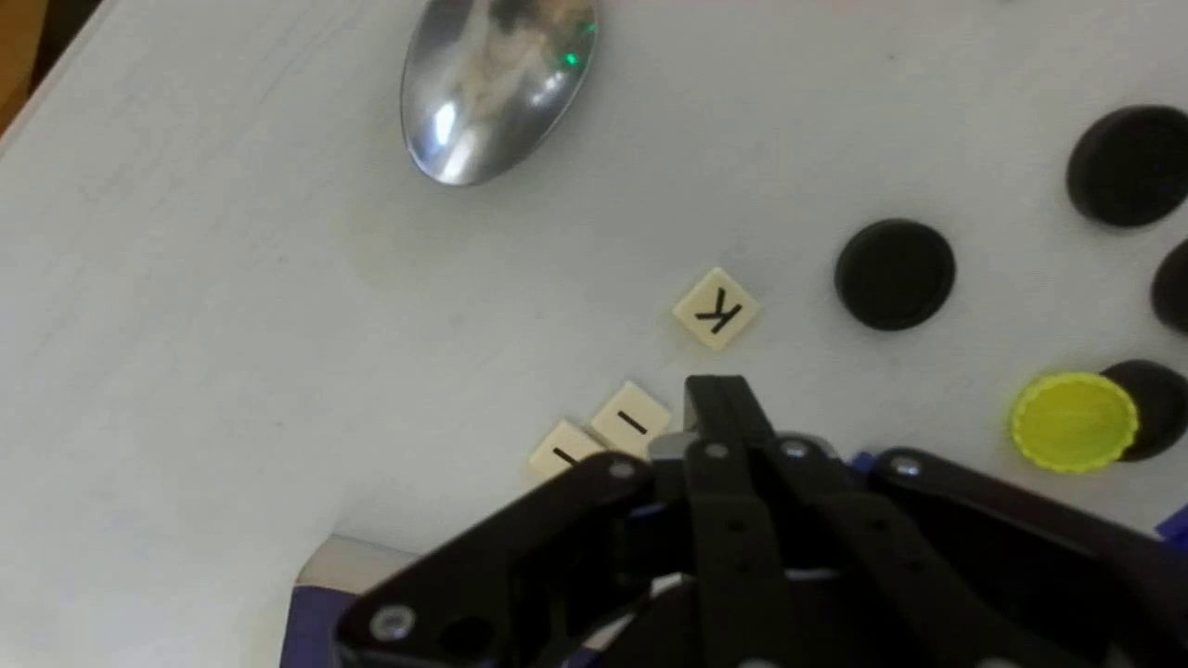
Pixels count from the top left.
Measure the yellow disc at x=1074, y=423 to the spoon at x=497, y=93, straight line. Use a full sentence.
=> The real-world distance between the yellow disc at x=1074, y=423 and the spoon is approximately 19.0cm.
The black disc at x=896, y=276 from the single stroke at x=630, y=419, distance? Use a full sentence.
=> Measured in 3D, the distance from the black disc at x=896, y=276 to the single stroke is 8.7cm.
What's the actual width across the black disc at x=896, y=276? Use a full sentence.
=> The real-world width of the black disc at x=896, y=276 is close to 3.2cm.
